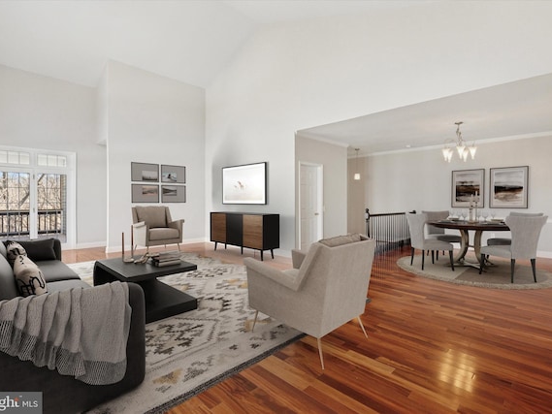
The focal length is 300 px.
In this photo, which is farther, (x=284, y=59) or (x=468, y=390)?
(x=284, y=59)

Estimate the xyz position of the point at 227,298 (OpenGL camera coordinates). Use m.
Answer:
(-0.57, -1.07, -3.59)

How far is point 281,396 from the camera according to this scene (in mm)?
1826

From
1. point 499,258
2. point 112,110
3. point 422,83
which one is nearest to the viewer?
point 422,83

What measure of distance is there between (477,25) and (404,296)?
347 centimetres

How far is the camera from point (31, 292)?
2.08 meters

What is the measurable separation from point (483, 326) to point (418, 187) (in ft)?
18.1

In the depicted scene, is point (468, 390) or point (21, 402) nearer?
point (21, 402)

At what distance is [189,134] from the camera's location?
820 centimetres

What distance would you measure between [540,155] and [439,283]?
160 inches

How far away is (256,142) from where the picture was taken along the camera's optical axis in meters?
6.82

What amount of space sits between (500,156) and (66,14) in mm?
8954

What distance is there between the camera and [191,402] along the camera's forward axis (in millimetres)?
1780

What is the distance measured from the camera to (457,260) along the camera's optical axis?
517 centimetres

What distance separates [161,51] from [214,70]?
133 cm

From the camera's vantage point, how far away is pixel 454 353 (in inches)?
89.1

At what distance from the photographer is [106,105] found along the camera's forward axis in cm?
686

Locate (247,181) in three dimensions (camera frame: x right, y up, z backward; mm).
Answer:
(-642, 584, -7000)

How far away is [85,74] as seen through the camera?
718 centimetres

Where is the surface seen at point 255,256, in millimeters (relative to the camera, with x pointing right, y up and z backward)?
(-423, -1039, -6384)

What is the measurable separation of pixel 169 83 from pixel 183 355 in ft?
23.7

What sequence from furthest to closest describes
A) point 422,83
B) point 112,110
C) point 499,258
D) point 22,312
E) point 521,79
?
point 112,110 → point 499,258 → point 422,83 → point 521,79 → point 22,312

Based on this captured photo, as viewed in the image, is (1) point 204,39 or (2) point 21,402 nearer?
(2) point 21,402
